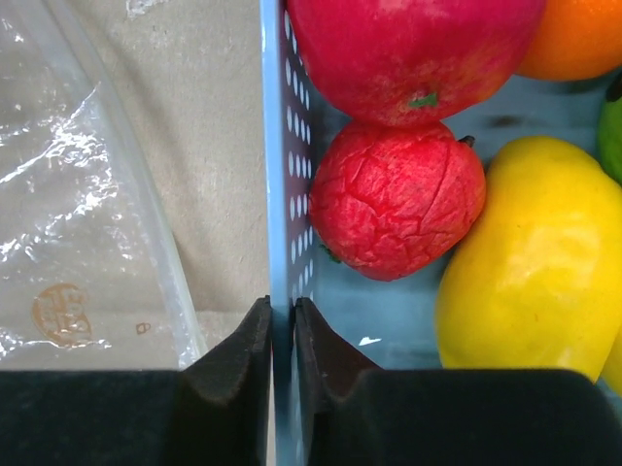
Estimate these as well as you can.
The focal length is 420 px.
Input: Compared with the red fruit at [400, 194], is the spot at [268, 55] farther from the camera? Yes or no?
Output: no
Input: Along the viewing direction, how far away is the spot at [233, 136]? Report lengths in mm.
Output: approx. 214mm
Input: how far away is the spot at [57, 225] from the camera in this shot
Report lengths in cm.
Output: approx. 17.6cm
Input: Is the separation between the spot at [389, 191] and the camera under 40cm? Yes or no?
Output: yes
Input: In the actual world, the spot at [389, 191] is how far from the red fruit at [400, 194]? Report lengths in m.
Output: approx. 0.004m
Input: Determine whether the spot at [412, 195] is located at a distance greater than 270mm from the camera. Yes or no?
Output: no
